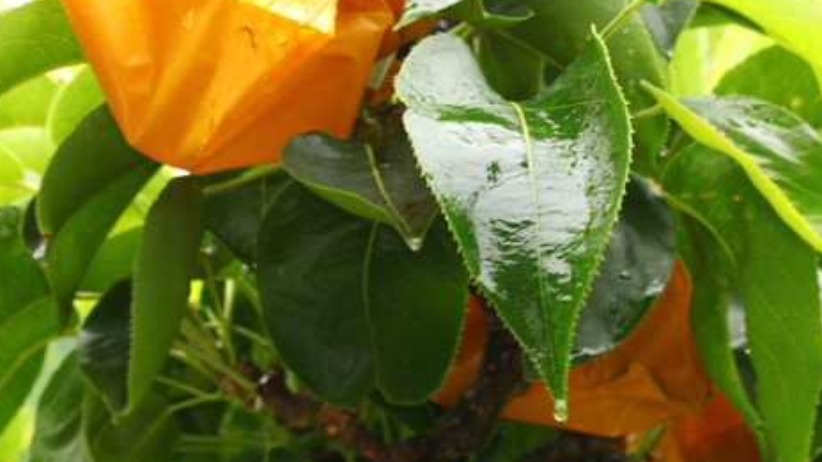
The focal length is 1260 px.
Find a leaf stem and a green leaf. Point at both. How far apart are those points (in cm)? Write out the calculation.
Leaf stem: at (243, 179), depth ~ 48.4 cm
Green leaf: at (525, 183), depth ~ 34.9 cm
Gap in the image plane ~ 10.7 cm
Depth gap = 48.4 - 34.9 = 13.5 cm
Straight-line distance = sqrt(gap in the image plane**2 + depth gap**2) = sqrt(10.7**2 + 13.5**2) = 17.2 cm
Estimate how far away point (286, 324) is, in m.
0.44
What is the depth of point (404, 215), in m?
0.39
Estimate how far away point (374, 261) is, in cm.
45.3
